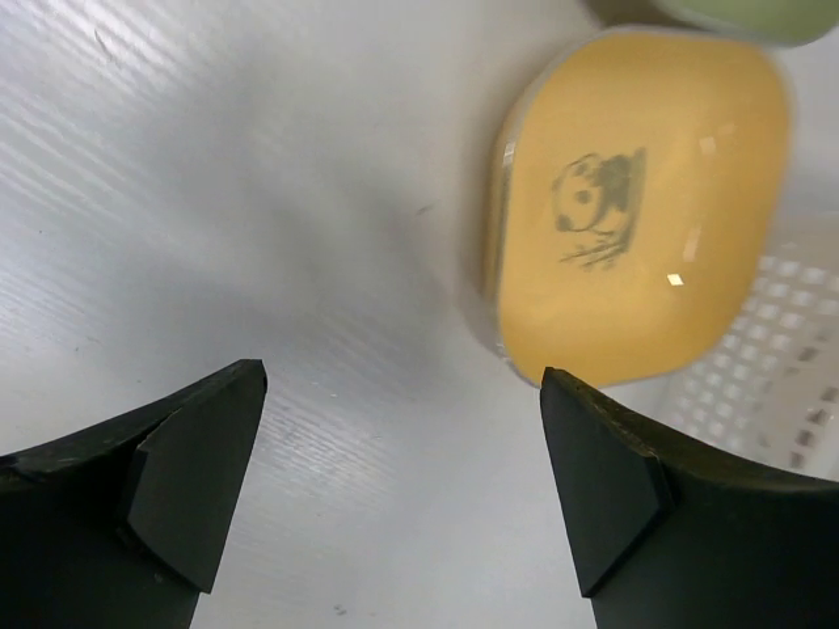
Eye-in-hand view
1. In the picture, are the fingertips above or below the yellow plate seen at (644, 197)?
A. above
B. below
B. below
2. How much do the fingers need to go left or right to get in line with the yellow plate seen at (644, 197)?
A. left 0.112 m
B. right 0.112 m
B. right 0.112 m
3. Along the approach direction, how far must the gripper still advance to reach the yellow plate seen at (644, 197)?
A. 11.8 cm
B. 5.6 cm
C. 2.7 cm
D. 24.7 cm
A. 11.8 cm
